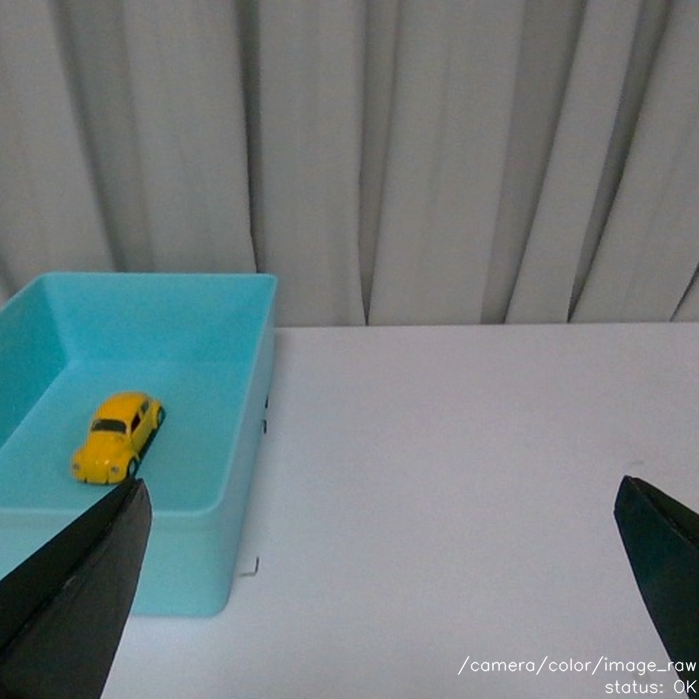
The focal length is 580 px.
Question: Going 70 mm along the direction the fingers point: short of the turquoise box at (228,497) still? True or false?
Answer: True.

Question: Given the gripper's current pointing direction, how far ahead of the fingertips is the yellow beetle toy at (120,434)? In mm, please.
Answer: 280 mm.

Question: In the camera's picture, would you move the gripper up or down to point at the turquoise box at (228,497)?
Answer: Down.

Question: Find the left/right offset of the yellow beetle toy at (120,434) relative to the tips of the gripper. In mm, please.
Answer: Left: 163 mm.

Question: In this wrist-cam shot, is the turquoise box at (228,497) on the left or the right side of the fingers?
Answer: Left.

